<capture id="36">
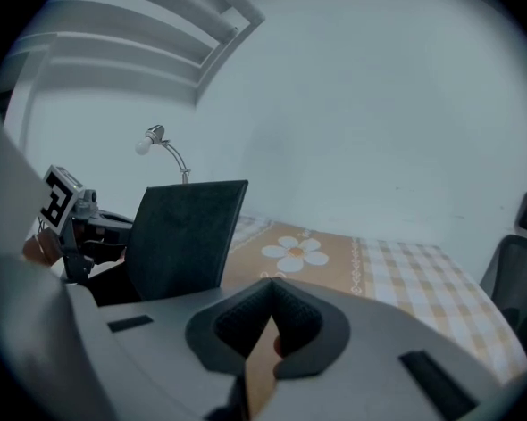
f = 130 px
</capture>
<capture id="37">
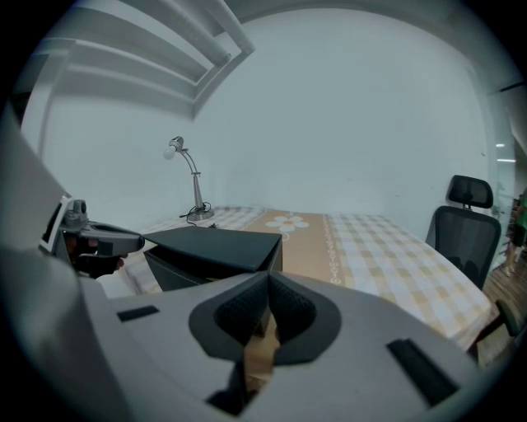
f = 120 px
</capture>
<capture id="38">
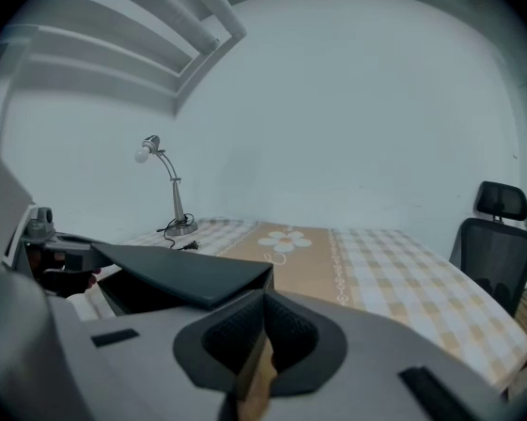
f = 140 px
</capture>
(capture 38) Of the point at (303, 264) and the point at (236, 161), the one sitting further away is the point at (236, 161).
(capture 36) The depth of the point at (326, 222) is forty-five centimetres.
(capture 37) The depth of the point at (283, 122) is fifty-seven centimetres.
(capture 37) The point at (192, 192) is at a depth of eighty-four centimetres.
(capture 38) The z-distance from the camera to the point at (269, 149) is sixty-one centimetres.
